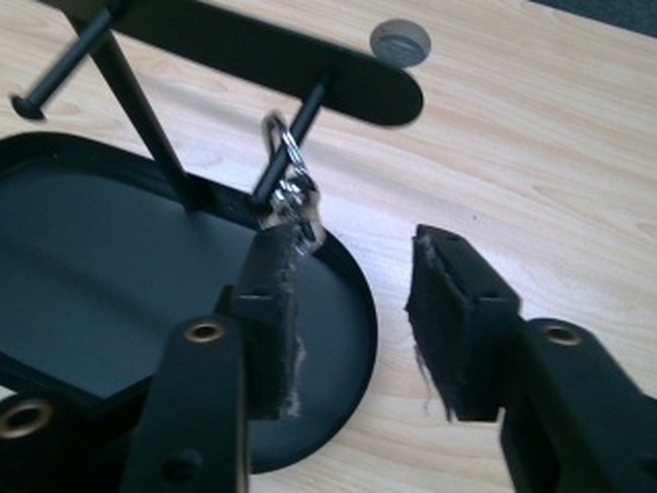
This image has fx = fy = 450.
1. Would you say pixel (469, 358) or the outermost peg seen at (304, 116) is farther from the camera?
Comparing how far pixel (469, 358) and the outermost peg seen at (304, 116) are from the camera, the farther is the outermost peg seen at (304, 116).
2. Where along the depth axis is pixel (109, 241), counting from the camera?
The range from the camera to pixel (109, 241) is 29.4 centimetres.
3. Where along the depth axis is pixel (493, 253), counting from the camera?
The estimated depth of pixel (493, 253) from the camera is 30.7 centimetres.
